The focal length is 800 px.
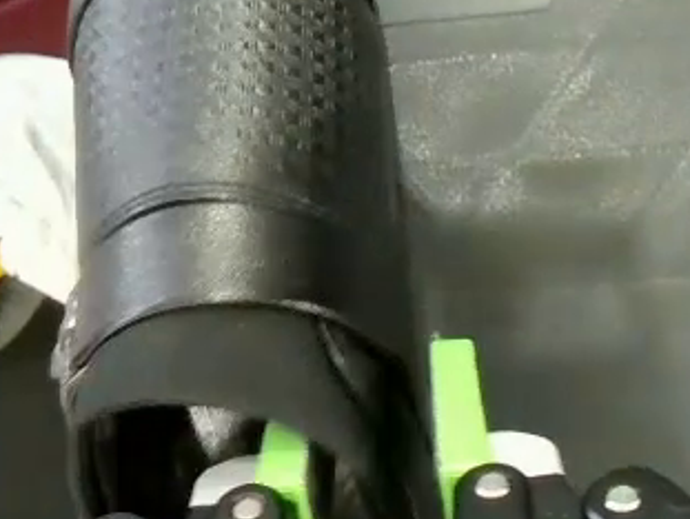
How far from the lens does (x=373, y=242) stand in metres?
0.152

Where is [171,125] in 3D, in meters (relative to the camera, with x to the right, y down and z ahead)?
(-0.033, -0.025, 0.150)

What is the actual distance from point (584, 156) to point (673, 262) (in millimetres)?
37

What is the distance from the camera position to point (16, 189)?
2.445 ft

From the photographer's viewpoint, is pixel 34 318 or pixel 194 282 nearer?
pixel 194 282

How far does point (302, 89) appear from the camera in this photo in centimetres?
15.4

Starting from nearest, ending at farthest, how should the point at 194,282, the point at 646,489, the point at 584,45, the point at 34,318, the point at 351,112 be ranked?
1. the point at 646,489
2. the point at 194,282
3. the point at 351,112
4. the point at 584,45
5. the point at 34,318

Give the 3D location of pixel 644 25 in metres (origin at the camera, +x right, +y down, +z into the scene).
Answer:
(0.080, -0.061, 0.199)

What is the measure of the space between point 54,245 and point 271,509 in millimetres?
781

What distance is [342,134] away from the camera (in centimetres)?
15.6

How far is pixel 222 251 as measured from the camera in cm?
13.9

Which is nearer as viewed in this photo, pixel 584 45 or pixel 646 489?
pixel 646 489

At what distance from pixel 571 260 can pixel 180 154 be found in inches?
4.37

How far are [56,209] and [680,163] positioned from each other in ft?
2.264

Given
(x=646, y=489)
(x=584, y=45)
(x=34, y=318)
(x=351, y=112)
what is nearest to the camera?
(x=646, y=489)

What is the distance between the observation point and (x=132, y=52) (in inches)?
6.24

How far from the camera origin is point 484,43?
0.208m

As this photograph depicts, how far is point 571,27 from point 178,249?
0.124m

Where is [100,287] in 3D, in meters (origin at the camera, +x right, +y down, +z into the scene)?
(-0.045, 0.006, 0.145)

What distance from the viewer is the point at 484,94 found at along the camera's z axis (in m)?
0.209

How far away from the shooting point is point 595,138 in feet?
0.670

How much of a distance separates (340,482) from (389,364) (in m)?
0.026

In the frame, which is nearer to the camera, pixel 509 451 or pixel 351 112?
pixel 509 451
